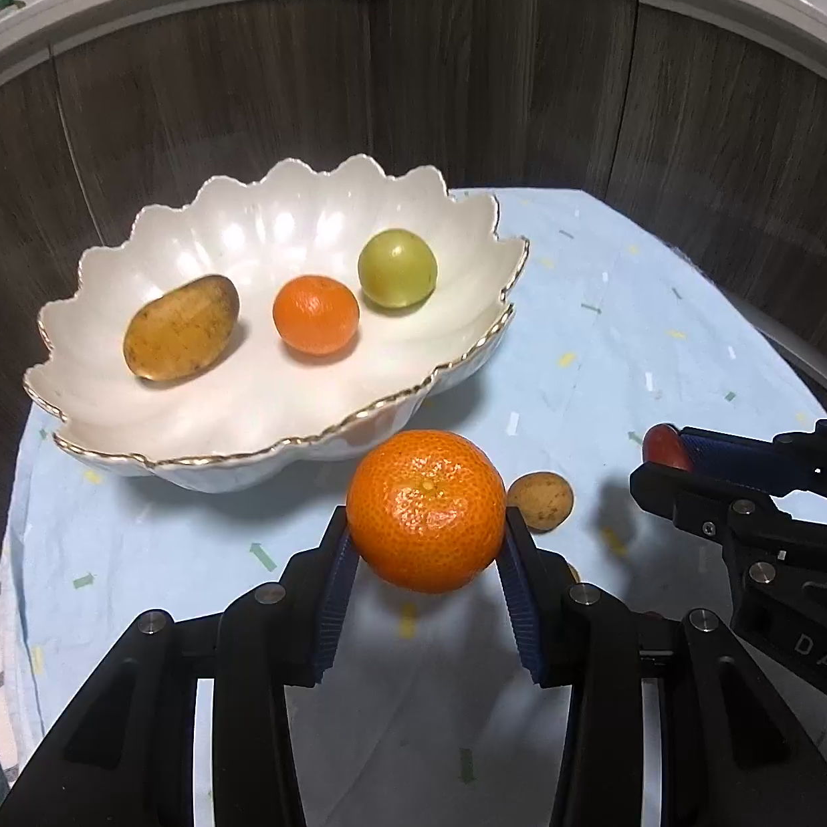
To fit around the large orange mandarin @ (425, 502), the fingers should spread 4 centimeters.
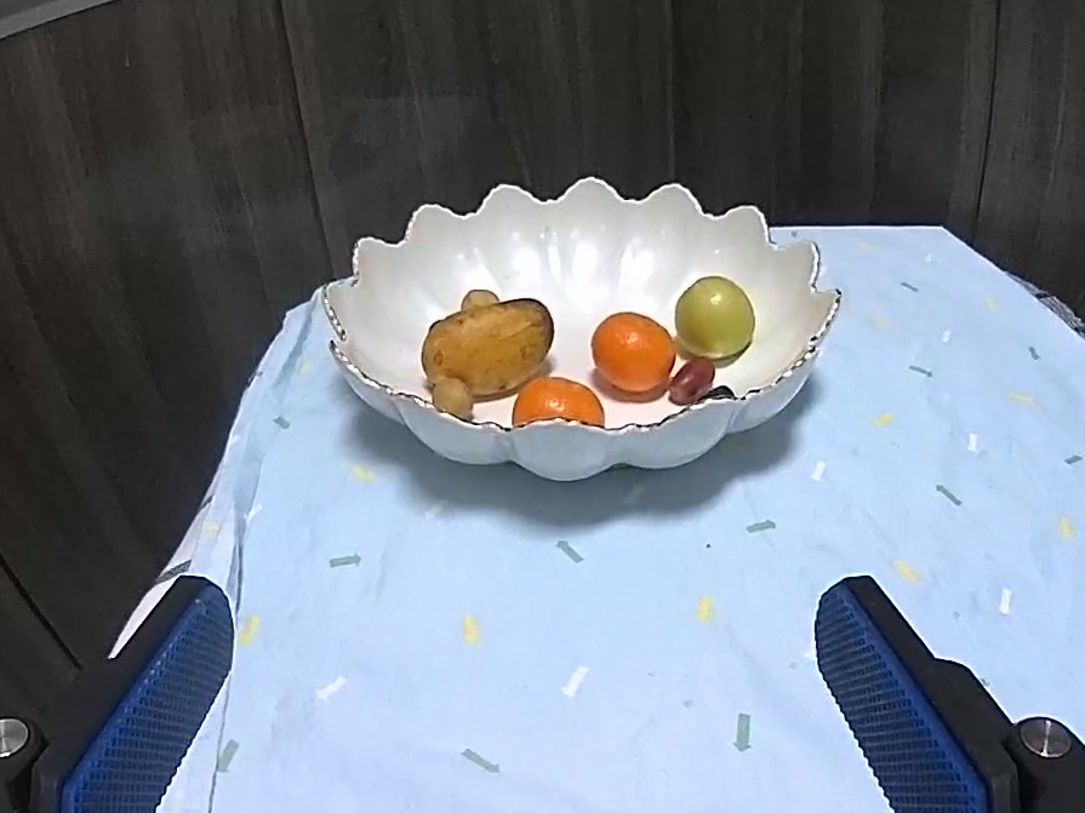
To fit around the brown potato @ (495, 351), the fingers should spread 5 centimeters.
